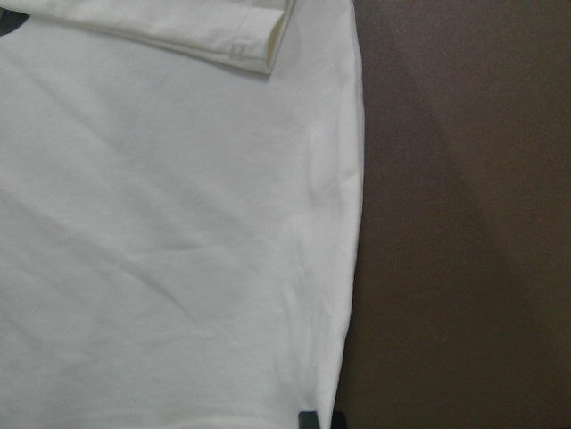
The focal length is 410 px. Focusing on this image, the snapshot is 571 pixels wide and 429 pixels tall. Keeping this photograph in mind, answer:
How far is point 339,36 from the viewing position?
203 millimetres

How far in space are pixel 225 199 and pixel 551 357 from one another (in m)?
0.176

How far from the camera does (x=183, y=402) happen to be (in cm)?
21.5

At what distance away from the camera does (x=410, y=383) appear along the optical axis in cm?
20.7

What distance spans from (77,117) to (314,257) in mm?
155

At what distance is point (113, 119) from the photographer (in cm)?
22.7

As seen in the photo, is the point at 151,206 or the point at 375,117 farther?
the point at 151,206

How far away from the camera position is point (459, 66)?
19.7cm

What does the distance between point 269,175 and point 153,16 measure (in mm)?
106

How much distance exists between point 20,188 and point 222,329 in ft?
0.478

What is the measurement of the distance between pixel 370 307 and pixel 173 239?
0.361 ft

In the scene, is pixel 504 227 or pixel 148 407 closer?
pixel 504 227

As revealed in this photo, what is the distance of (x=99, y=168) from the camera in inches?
9.08

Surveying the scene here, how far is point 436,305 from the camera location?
203mm

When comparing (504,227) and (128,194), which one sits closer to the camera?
(504,227)

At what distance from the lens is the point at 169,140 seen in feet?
0.732

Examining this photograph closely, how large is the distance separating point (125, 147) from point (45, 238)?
2.84 inches

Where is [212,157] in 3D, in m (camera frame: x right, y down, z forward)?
(-0.039, -0.030, 0.220)

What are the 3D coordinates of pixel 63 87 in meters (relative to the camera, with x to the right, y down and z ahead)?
(-0.126, -0.071, 0.232)

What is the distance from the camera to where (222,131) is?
0.718 ft

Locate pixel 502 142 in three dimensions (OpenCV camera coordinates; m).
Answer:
(0.102, -0.033, 0.195)
